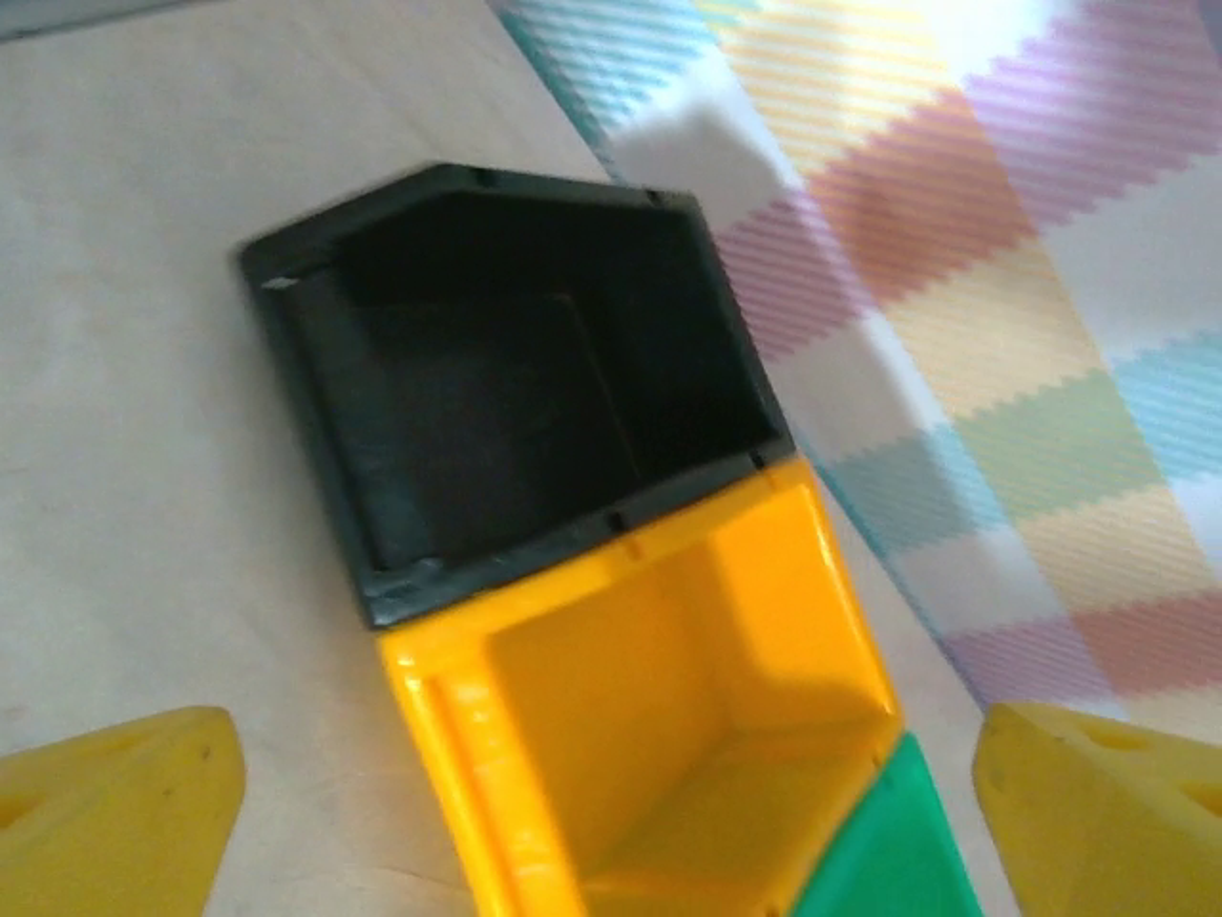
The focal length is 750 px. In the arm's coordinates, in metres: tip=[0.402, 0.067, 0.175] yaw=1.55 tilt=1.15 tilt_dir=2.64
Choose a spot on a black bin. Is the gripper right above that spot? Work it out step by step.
Black bin: at (478, 421)
Going straight down, the gripper lands at: (169, 803)
Offset right in the image ~ 0.077 m
Offset up in the image ~ 0.142 m
Image right, in the arm's axes = (cos(yaw), sin(yaw)) = (cos(1.55), sin(1.55)) = (0.021, 1.000)
Image up, in the arm's axes = (-sin(yaw), cos(yaw)) = (-1.000, 0.021)
Move = offset right * image right + offset up * image up = 0.077 * (0.021, 1.000) + 0.142 * (-1.000, 0.021) = (-0.140, 0.080) m
Target = tip + move = (0.402, 0.067) + (-0.140, 0.080) = (0.262, 0.147) m
Length of the move = sqrt((-0.140)**2 + 0.080**2) = 0.161 m
Lined up (within 0.02 m)? 0.161 >= 0.02, so no
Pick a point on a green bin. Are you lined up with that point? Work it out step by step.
Green bin: at (898, 851)
Going straight down, the gripper lands at: (169, 803)
Offset right in the image ~ 0.224 m
Offset up in the image ~ -0.011 m
Image right, in the arm's axes = (cos(yaw), sin(yaw)) = (cos(1.55), sin(1.55)) = (0.021, 1.000)
Image up, in the arm's axes = (-sin(yaw), cos(yaw)) = (-1.000, 0.021)
Move = offset right * image right + offset up * image up = 0.224 * (0.021, 1.000) + (-0.011) * (-1.000, 0.021) = (0.016, 0.224) m
Target = tip + move = (0.402, 0.067) + (0.016, 0.224) = (0.418, 0.291) m
Length of the move = sqrt(0.016**2 + 0.224**2) = 0.225 m
Lined up (within 0.02 m)? 0.225 >= 0.02, so no
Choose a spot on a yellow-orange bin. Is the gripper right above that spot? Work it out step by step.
Yellow-orange bin: at (669, 707)
Going straight down, the gripper lands at: (169, 803)
Offset right in the image ~ 0.187 m
Offset up in the image ~ 0.045 m
Image right, in the arm's axes = (cos(yaw), sin(yaw)) = (cos(1.55), sin(1.55)) = (0.021, 1.000)
Image up, in the arm's axes = (-sin(yaw), cos(yaw)) = (-1.000, 0.021)
Move = offset right * image right + offset up * image up = 0.187 * (0.021, 1.000) + 0.045 * (-1.000, 0.021) = (-0.041, 0.188) m
Target = tip + move = (0.402, 0.067) + (-0.041, 0.188) = (0.361, 0.255) m
Length of the move = sqrt((-0.041)**2 + 0.188**2) = 0.192 m
Lined up (within 0.02 m)? 0.192 >= 0.02, so no
